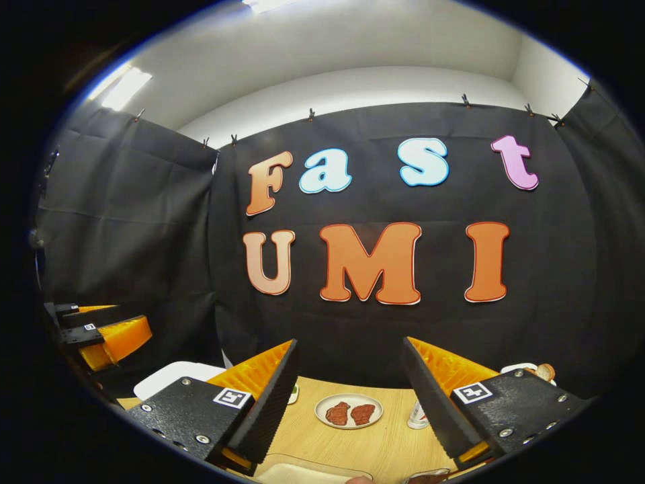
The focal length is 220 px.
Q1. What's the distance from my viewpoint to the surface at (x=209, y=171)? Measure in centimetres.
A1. 119.8 centimetres

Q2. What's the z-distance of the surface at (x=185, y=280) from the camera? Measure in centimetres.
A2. 94.4 centimetres

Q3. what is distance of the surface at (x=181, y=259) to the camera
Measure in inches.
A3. 37.2 inches

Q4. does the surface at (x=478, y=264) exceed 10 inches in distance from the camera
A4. yes

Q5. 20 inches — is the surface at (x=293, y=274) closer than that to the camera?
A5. no

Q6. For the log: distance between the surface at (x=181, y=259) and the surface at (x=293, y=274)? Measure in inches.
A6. 24.5 inches

